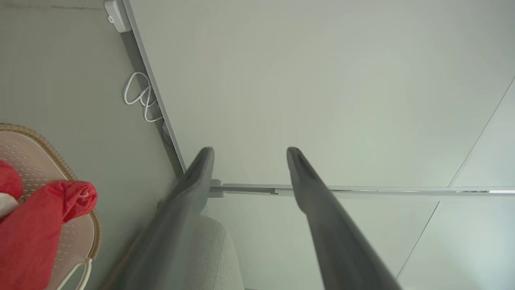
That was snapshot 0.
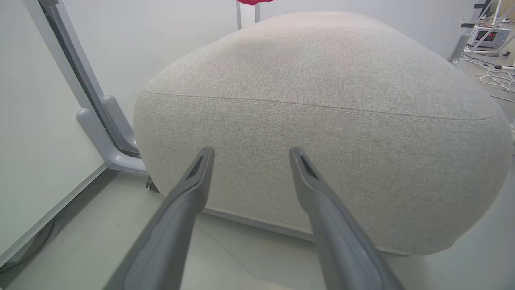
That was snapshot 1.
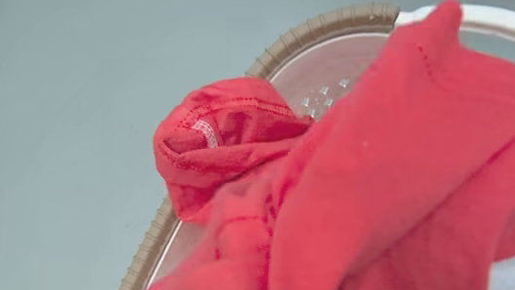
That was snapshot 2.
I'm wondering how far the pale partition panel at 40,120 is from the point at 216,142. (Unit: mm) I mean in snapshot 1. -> 434mm
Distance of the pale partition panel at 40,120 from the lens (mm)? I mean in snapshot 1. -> 402mm
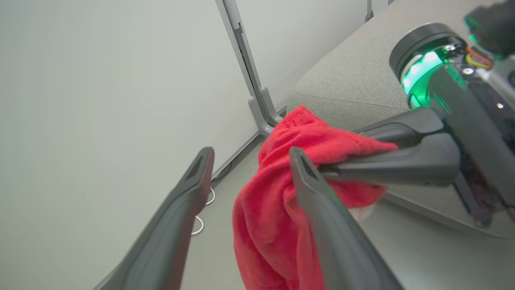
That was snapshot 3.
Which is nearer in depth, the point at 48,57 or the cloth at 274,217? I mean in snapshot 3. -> The cloth at 274,217
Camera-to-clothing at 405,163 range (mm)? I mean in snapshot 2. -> 87mm
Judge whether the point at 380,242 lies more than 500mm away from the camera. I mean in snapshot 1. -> No
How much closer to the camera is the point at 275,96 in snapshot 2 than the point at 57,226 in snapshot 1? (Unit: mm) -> 246mm
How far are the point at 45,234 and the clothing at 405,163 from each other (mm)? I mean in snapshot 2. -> 424mm
